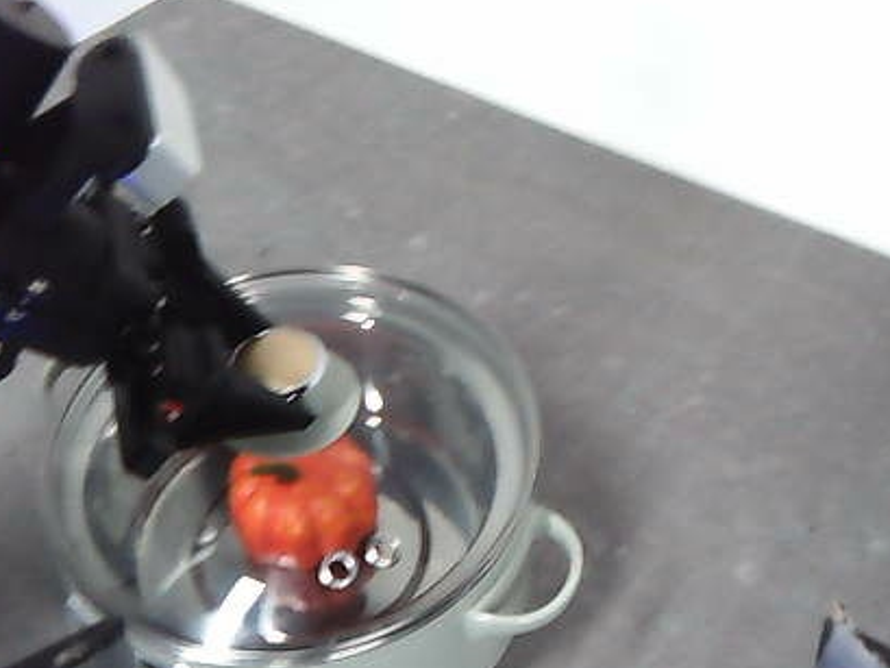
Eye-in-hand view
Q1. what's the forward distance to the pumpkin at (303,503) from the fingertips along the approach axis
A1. 34.8 centimeters

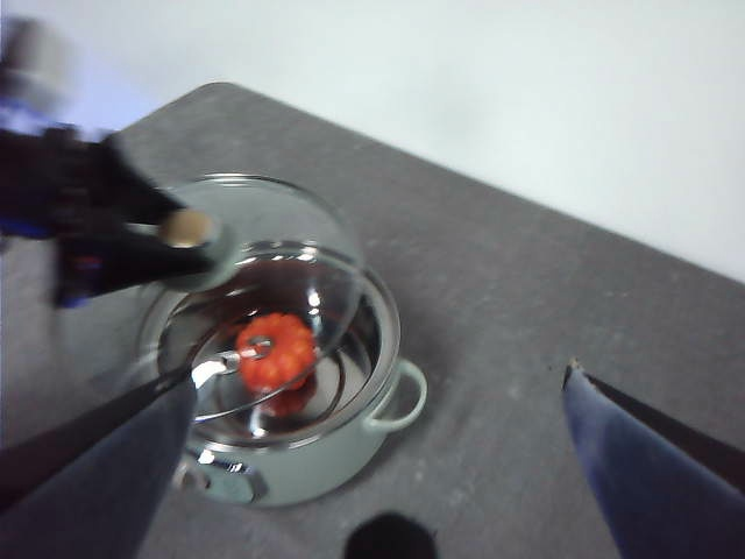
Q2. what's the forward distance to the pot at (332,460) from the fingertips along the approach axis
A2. 24.7 centimeters

